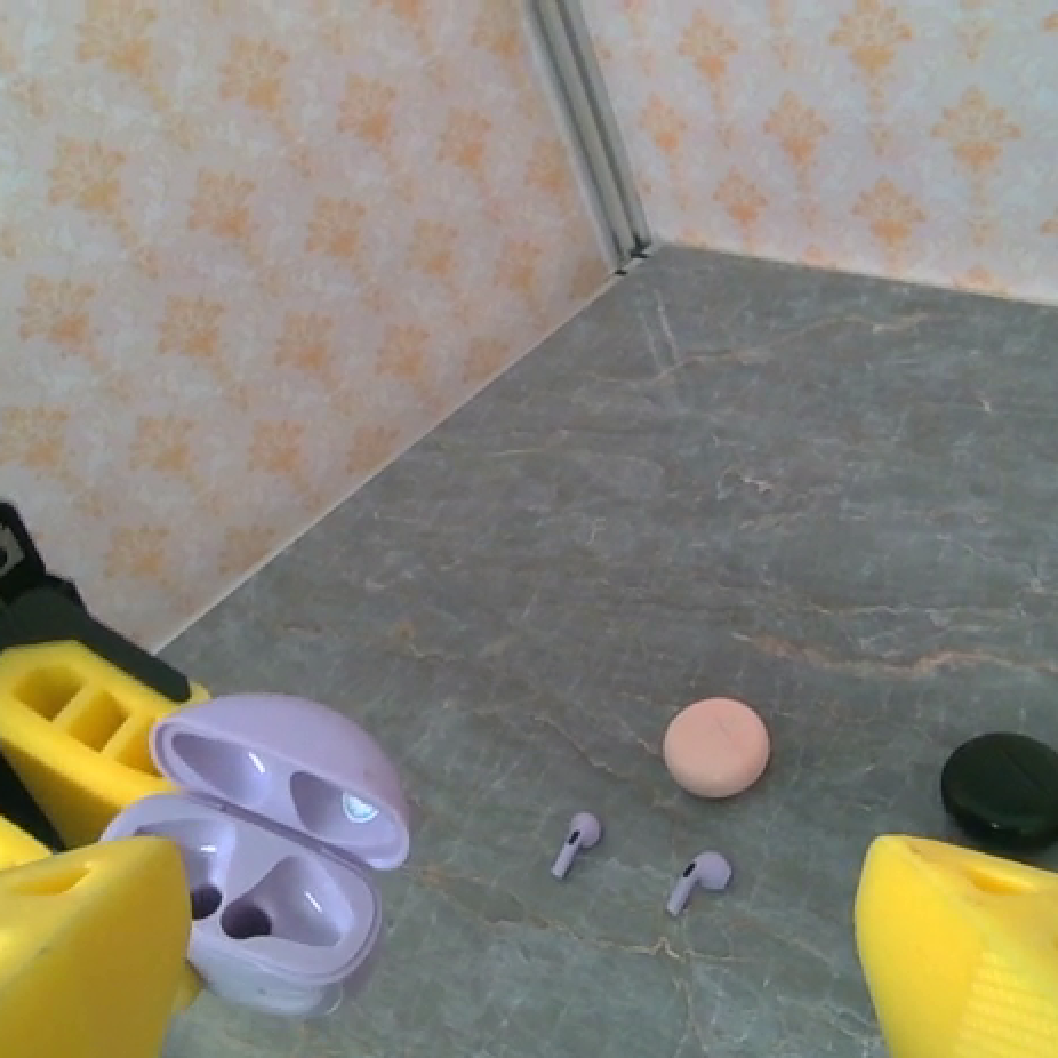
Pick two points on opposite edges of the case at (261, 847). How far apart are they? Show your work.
Actual size ~ 4.5 cm
Opposite edges: (202, 976), (326, 709)
Size in the image = sqrt((326 - 202)**2 + (976 - 709)**2) = 294 px
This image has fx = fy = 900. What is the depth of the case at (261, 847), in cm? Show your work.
Depth = focal length * actual size / size in the image = 900 * 4.5 / 294 = 13.8 cm
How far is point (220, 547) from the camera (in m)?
0.772
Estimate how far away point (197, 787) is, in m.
0.151
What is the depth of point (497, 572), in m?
0.592
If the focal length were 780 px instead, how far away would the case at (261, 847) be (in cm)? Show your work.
Depth = focal length * actual size / size in the image = 780 * 4.5 / 294 = 11.9 cm
